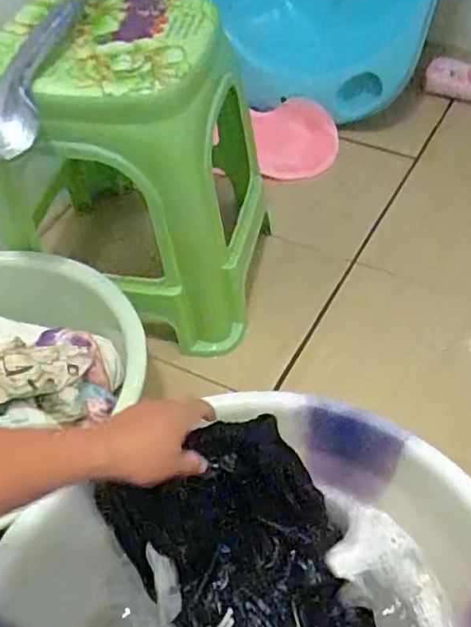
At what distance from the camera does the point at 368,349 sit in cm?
88.3

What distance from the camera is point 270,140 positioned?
1.191 m

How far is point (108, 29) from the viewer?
764mm

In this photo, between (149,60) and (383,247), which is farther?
(383,247)

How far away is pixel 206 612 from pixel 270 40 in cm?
99.4

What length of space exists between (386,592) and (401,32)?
1.009 m

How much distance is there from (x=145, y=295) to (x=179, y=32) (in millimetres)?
297

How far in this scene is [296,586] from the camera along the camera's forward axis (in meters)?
0.562

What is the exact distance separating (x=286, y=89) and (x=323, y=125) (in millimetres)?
151

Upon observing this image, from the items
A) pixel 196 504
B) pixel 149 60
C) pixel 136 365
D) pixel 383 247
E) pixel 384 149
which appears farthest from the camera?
pixel 384 149

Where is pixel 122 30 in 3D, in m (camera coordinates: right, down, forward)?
(-0.125, -0.313, 0.730)

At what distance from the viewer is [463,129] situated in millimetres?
1103

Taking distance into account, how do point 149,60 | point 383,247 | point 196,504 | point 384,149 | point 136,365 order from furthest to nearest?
point 384,149, point 383,247, point 136,365, point 149,60, point 196,504

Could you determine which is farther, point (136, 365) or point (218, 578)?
point (136, 365)

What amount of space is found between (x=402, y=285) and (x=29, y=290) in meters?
0.523

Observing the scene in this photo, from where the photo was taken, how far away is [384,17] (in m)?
1.147

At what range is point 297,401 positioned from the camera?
584 millimetres

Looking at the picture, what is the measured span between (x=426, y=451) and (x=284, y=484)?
0.139 metres

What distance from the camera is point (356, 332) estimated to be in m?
0.894

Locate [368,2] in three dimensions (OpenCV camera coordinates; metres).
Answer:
(0.234, -0.535, 1.109)

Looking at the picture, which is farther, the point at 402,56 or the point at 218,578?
the point at 402,56

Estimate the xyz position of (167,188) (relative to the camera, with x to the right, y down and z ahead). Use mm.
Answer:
(-76, -138, 711)

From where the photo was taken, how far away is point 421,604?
55.5 centimetres
